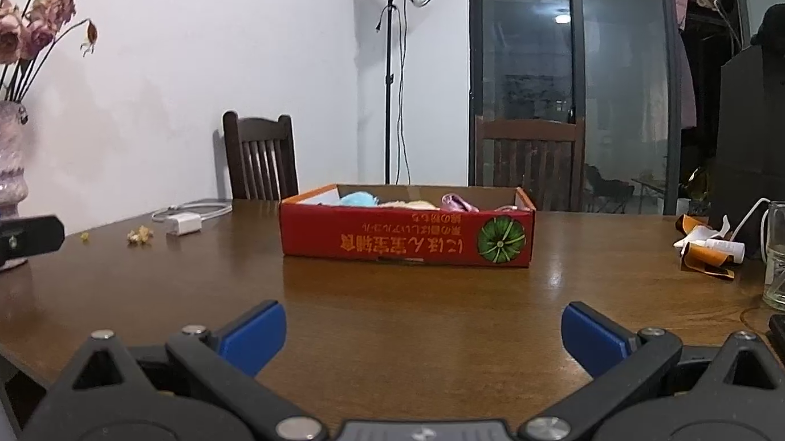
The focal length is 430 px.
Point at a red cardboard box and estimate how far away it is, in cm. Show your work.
Pixel: (492, 237)
Edge pixels: (280, 221), (534, 227)
Size in the image = √((534 − 280)² + (227 − 221)²) = 254 px
True size ≈ 31.7 cm
Depth = focal length × true size / size in the image = 430 × 31.7 / 254 = 53.7 cm
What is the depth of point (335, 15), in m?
1.81
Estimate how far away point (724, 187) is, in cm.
62.1
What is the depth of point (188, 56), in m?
0.90
